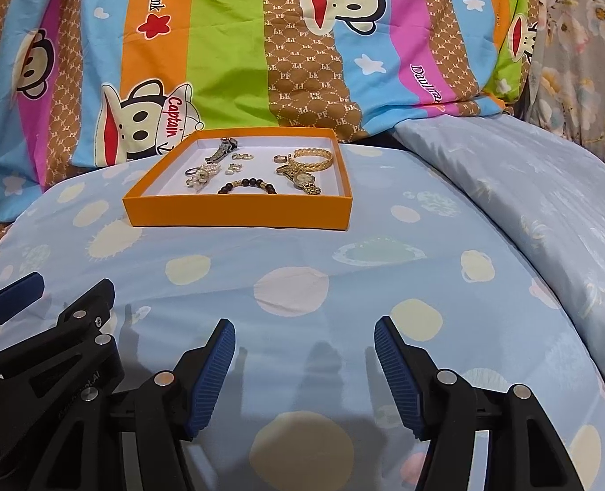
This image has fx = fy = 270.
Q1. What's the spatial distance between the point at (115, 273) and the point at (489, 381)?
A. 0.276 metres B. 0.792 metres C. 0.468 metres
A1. A. 0.276 metres

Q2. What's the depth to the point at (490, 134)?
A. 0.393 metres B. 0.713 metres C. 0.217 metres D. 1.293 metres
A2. A. 0.393 metres

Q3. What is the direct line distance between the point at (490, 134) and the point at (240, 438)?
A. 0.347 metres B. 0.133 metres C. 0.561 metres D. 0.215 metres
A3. C. 0.561 metres

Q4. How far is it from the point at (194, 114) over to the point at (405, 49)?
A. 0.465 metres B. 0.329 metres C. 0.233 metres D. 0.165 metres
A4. A. 0.465 metres

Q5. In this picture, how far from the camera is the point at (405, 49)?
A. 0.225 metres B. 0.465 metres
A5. B. 0.465 metres

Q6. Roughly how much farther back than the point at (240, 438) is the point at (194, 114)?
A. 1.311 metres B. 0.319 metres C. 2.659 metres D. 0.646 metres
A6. B. 0.319 metres

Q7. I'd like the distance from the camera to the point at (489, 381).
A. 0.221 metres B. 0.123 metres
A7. B. 0.123 metres

